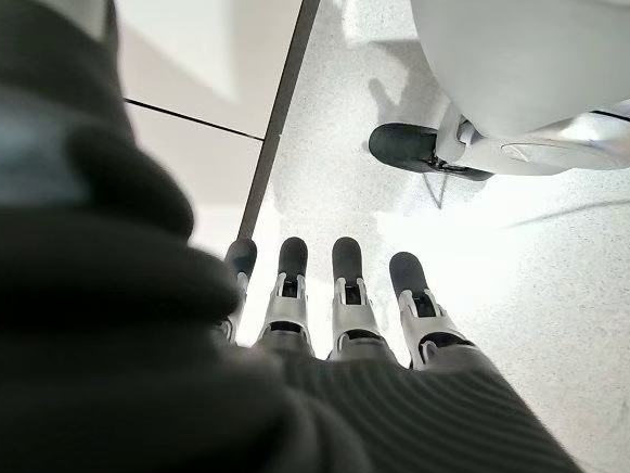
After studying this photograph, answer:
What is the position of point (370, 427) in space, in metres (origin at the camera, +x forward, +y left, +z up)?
(0.055, -0.009, -0.033)

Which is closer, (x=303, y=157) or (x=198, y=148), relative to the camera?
(x=198, y=148)

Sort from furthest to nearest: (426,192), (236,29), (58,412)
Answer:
1. (426,192)
2. (236,29)
3. (58,412)

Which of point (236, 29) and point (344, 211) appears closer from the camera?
point (236, 29)

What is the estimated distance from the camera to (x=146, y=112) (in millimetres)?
291

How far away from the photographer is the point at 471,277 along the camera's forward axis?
489 millimetres

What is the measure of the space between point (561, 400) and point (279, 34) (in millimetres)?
641

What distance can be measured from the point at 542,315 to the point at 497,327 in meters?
0.06

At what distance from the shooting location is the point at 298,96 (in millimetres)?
526

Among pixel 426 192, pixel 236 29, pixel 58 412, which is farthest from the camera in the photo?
pixel 426 192

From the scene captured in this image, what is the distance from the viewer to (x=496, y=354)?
19.26 inches

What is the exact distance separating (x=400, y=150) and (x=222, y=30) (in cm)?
26.9

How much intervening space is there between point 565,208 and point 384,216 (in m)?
0.23

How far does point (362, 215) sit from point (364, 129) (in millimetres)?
132

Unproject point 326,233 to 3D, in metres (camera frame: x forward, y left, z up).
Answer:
(0.547, -0.020, 0.005)

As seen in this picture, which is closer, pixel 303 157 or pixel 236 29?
pixel 236 29

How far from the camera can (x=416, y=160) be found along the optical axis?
459mm

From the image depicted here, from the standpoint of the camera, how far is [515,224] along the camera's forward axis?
464 millimetres

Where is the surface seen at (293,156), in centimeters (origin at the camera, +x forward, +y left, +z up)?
(54.2, 3.7, 13.4)

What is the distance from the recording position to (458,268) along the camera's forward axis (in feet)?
1.62

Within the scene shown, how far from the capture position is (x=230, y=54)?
14.32 inches

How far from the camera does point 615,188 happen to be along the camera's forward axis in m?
0.43

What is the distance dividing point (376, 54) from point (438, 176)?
0.657ft
